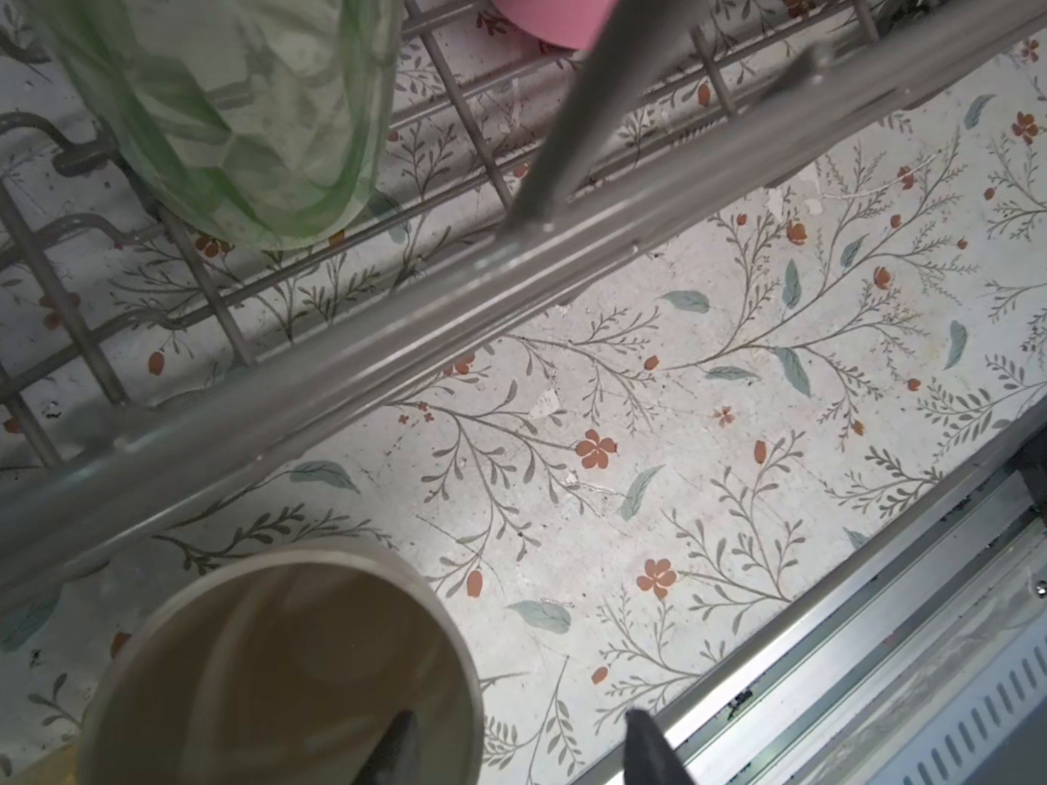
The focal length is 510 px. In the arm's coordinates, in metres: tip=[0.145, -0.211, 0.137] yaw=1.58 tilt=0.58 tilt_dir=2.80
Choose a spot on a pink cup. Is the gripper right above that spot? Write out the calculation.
Pink cup: pixel (567, 32)
Spot straight below the gripper: (450, 603)
Error right in the picture ≈ 0.033 m
Error up in the picture ≈ 0.194 m
Picture right, in the arm's axes = (cos(yaw), sin(yaw)) = (cos(1.58), sin(1.58)) = (-0.009, 1.000)
Picture up, in the arm's axes = (-sin(yaw), cos(yaw)) = (-1.000, -0.009)
Move = error right × picture right + error up × picture up = 0.033 × (-0.009, 1.000) + 0.194 × (-1.000, -0.009) = (-0.194, 0.031) m
Goal = tip + move = (0.145, -0.211) + (-0.194, 0.031) = (-0.049, -0.180) m
Distance to move = √((-0.194)² + 0.031²) = 0.196 m
Lined up (within 0.02 m)? 0.196 ≥ 0.02, so no
